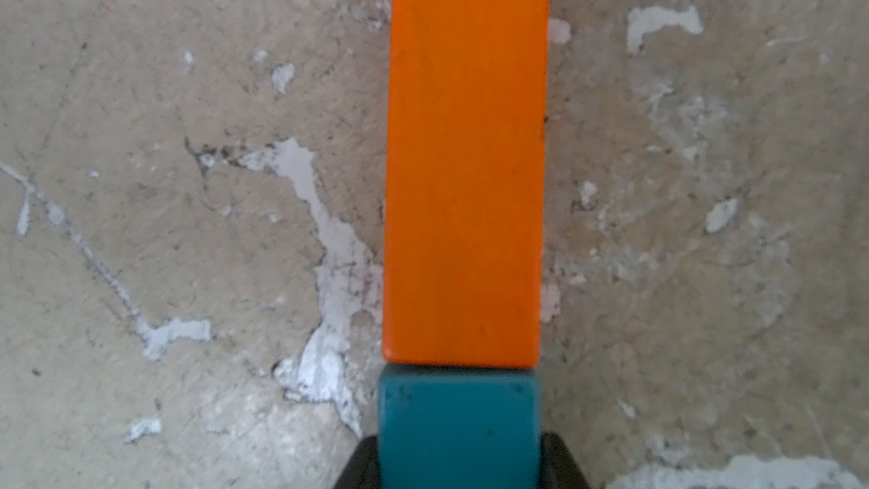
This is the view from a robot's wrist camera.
Quick one: fingertip distance to the orange block at pixel column 467, row 98?
A) 11 inches B) 22 inches C) 3 inches D) 5 inches

C)

